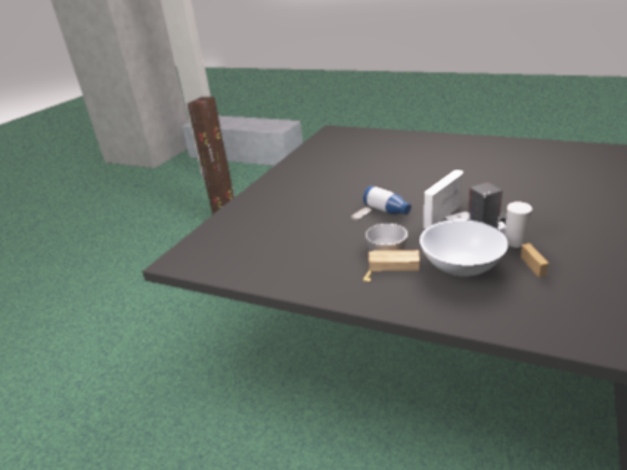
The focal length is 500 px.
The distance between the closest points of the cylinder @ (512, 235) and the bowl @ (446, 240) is 4.9 centimeters.
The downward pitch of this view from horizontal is 30 deg.
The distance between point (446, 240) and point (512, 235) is 14.8 centimeters.
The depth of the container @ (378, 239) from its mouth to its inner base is 3.4 centimeters.
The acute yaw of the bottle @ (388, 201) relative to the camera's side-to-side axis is 47 deg.
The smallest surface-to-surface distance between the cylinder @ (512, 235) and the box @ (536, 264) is 3.8 centimeters.
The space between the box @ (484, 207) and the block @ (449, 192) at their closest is 8.3 centimeters.
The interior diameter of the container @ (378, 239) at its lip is 9.1 centimeters.
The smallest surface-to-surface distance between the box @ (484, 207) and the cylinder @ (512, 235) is 1.4 centimeters.
